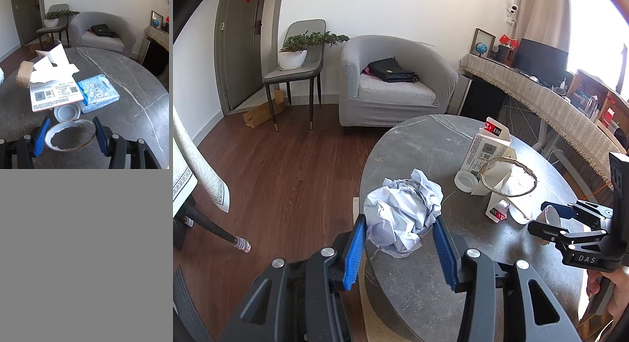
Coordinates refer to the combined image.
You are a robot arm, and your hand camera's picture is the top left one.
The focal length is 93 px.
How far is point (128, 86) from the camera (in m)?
0.179
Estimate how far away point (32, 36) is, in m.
2.007
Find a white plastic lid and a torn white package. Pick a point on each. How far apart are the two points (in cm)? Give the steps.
White plastic lid: at (67, 112), depth ≈ 14.4 cm
Torn white package: at (56, 92), depth ≈ 13.4 cm
Gap across the image ≈ 3.5 cm
Depth gap = 14.4 - 13.4 = 1.0 cm
Straight-line distance = √(gap across the image² + depth gap²) = √(3.5² + 1.0²) = 3.6 cm
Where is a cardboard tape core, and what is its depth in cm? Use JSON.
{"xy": [25, 74], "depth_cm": 10.0}
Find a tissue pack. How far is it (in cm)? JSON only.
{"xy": [98, 92], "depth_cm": 14.7}
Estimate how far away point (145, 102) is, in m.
0.150
